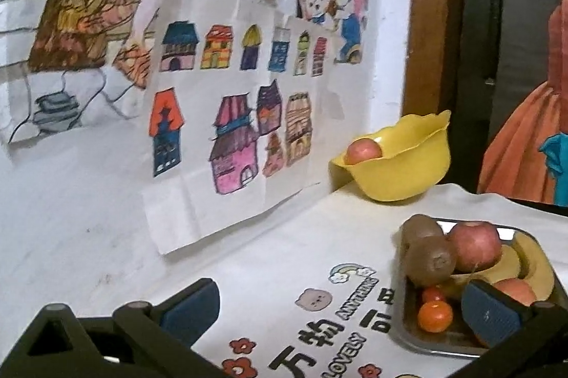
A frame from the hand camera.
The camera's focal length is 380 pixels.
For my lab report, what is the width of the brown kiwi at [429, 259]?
Measured across, the brown kiwi at [429, 259] comes to 5.5 cm.
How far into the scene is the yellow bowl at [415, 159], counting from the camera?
The distance between the camera and the yellow bowl at [415, 159] comes out to 58.4 cm.
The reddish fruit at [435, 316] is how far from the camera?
Seen from the camera, the reddish fruit at [435, 316] lies at a depth of 33.1 cm.
